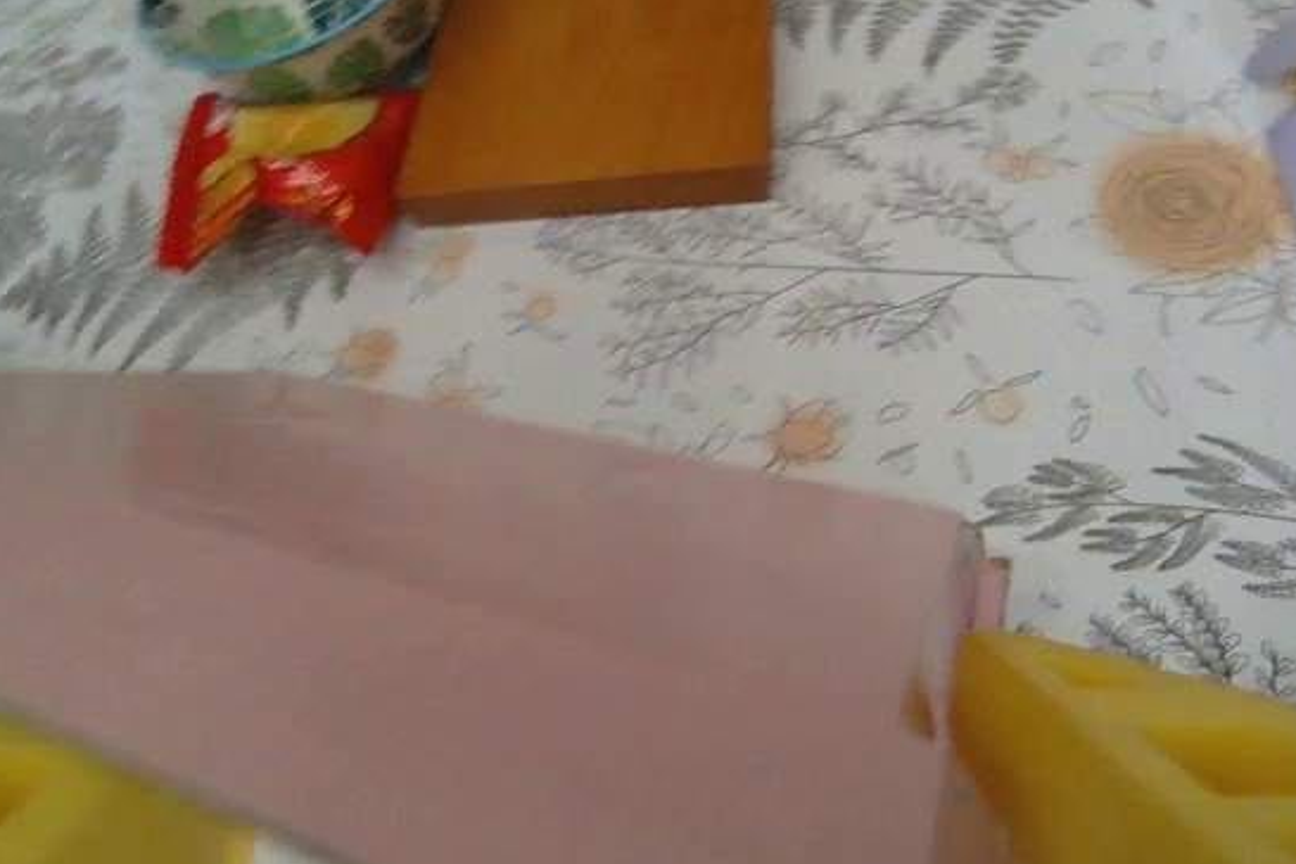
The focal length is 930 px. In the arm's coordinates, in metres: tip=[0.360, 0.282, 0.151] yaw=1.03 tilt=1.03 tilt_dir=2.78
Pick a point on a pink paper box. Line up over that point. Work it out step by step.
Pink paper box: pixel (324, 665)
Where the gripper would land: (614, 684)
Gap right in the image ~ -0.016 m
Gap up in the image ~ -0.002 m
Image right, in the arm's axes = (cos(yaw), sin(yaw)) = (cos(1.03), sin(1.03)) = (0.515, 0.857)
Image up, in the arm's axes = (-sin(yaw), cos(yaw)) = (-0.857, 0.515)
Move = gap right * image right + gap up * image up = -0.016 * (0.515, 0.857) + (-0.002) * (-0.857, 0.515) = (-0.007, -0.015) m
Goal = tip + move = (0.360, 0.282) + (-0.007, -0.015) = (0.353, 0.267) m
Distance to move = sqrt((-0.007)**2 + (-0.015)**2) = 0.017 m
Lined up to begin with (within 0.02 m)? 0.017 < 0.02, so yes
